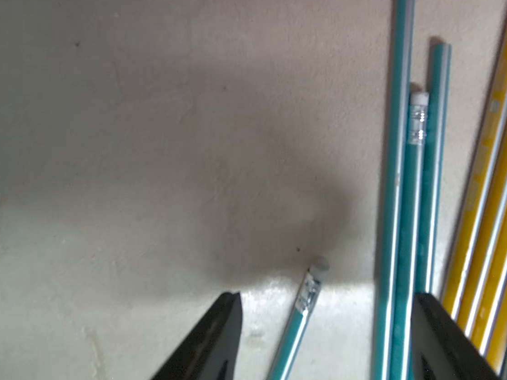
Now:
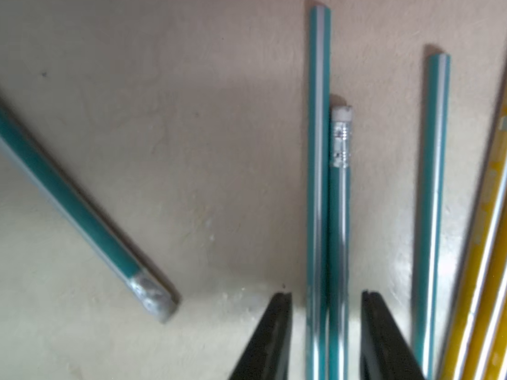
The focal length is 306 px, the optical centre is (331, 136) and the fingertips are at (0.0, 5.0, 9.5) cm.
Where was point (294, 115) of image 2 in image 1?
[314, 93]
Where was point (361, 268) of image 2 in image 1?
[368, 233]
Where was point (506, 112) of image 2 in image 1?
[495, 97]
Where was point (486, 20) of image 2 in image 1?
[480, 18]
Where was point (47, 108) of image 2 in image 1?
[76, 77]
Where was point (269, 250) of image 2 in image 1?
[286, 215]
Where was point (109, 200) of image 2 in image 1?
[134, 167]
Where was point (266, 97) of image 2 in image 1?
[289, 76]
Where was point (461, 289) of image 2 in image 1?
[456, 250]
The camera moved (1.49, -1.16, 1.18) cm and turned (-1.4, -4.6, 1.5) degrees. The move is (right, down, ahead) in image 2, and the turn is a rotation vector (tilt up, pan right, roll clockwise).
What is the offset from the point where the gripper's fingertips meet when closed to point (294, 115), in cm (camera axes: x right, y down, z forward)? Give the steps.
Match in image 1: (314, 93)
Lens distortion: small
Corrected for the turn = (314, 93) rotated by (1.4, 4.6, -1.5) degrees = (337, 86)
Disparity in x = 337 - 294 = 43 px
Pixels from centre = 337 - 331 = 6 px
Depth = (focal length · move right - pixels from centre · move ahead) / disparity = (306 · 1.49 - 6 · 1.18) / 43 = (455.94 - 7.08) / 43 = 448.86 / 43 = 10.4 cm
Right of the camera = (x - centre x) · depth / focal length = (294 - 331) · 10.4 / 306 = -1.3 cm
Down from the camera = (y - centre y) · depth / focal length = (115 - 136) · 10.4 / 306 = -0.7 cm
From the fingertips = (right, down, depth) - fingertips = (-1.3, -0.7, 10.4) - (0.0, 5.0, 9.5) = (-1.3, -5.7, 0.9) cm
Is that point where the fingertips would close? no
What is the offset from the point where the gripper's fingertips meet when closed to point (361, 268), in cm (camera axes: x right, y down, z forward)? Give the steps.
Match in image 1: (368, 233)
Lens distortion: small
Corrected for the turn = (368, 233) rotated by (1.4, 4.6, -1.5) degrees = (395, 225)
Disparity in y = 225 - 268 = -43 px
Pixels from centre = 225 - 136 = 89 px
Depth = (focal length · move down - pixels from centre · move ahead) / disparity = (306 · (-1.16) - 89 · 1.18) / (-43) = (-354.96 - 105.02) / (-43) = -459.98 / (-43) = 10.7 cm
Right of the camera ≈ 1.1 cm
Down from the camera ≈ 4.3 cm
From the fingertips = (right, down, depth) - fingertips = (1.1, 4.3, 10.7) - (0.0, 5.0, 9.5) = (1.1, -0.7, 1.2) cm
Is that point where the fingertips would close? maybe
